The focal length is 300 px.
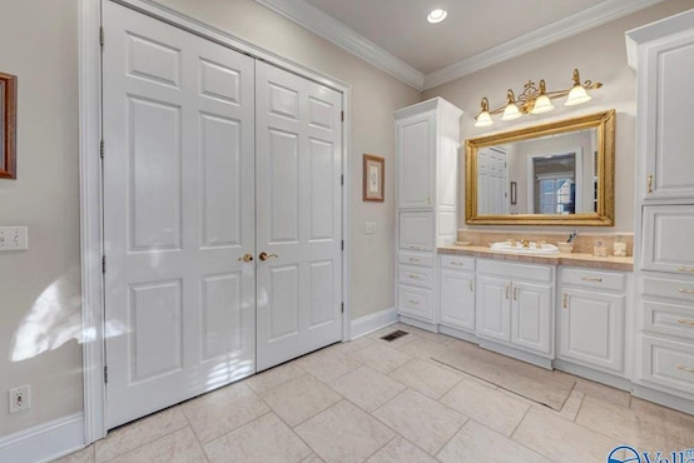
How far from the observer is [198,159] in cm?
191

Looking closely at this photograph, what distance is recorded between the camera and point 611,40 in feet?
8.23

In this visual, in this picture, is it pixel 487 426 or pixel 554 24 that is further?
pixel 554 24

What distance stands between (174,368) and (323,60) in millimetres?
2655

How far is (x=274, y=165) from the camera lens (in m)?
2.31

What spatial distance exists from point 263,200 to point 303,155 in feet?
1.79

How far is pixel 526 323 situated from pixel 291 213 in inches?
83.4

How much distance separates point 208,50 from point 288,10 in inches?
31.8

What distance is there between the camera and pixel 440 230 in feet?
10.4

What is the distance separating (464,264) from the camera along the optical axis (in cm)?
293

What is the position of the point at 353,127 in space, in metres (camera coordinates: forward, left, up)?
(2.92, -0.06, 1.03)

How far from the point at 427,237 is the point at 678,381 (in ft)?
6.27

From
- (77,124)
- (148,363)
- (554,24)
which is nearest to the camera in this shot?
(77,124)

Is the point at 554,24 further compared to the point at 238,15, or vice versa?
the point at 554,24

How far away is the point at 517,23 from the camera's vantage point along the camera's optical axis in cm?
267

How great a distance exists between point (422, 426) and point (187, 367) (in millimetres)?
1492

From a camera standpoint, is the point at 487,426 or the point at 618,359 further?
the point at 618,359

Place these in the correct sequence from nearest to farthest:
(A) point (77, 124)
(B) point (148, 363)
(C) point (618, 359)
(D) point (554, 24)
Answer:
(A) point (77, 124), (B) point (148, 363), (C) point (618, 359), (D) point (554, 24)

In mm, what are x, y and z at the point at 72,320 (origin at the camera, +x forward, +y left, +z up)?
(1499, 1415, -457)

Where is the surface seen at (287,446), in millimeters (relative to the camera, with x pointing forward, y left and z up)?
(1599, 318, -1126)

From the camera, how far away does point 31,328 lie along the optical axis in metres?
1.40

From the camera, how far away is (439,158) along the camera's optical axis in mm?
3099

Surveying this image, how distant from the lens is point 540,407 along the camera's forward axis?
1981mm
